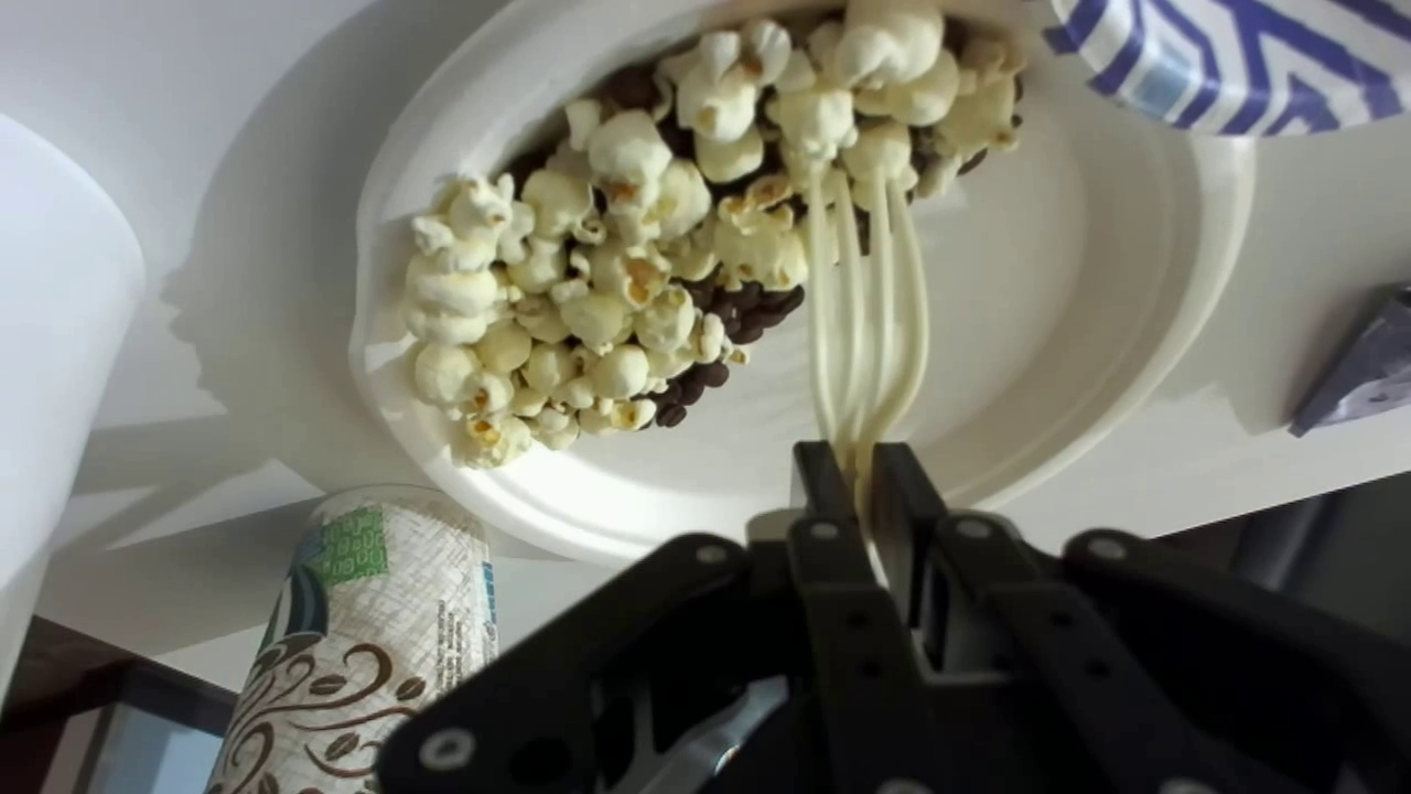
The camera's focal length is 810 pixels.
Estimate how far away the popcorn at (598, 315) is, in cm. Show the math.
Real span ≈ 1.2 cm
Edges: (577, 337), (616, 299)
Span in pixels = √((616 − 577)² + (337 − 299)²) = 54 px
Depth = focal length × real span / span in pixels = 810 × 1.2 / 54 = 18.0 cm
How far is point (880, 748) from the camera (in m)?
0.075
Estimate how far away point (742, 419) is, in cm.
25.7
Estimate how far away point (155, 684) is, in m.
1.937
